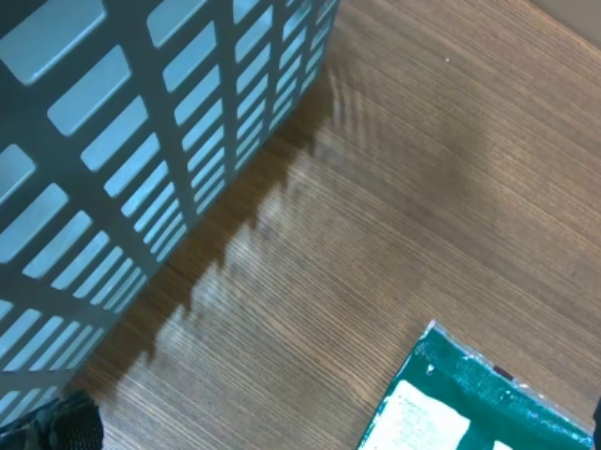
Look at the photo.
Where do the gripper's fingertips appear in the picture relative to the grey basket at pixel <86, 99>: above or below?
below
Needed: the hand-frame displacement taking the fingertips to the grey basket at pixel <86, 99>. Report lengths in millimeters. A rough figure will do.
71 mm to the left, 52 mm up and 62 mm forward
